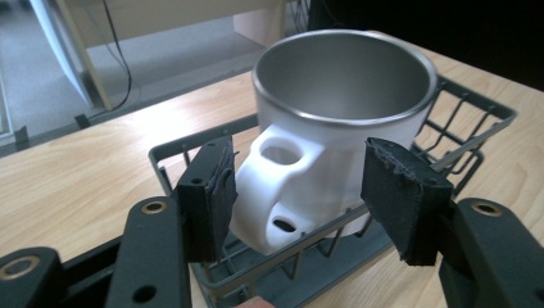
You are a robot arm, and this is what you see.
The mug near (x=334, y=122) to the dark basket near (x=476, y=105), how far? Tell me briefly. Roughly 7.5 inches.
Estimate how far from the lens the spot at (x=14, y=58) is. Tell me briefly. Around 77.0 inches.
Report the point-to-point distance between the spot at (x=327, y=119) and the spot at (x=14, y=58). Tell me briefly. Best guess: 105.8 inches.
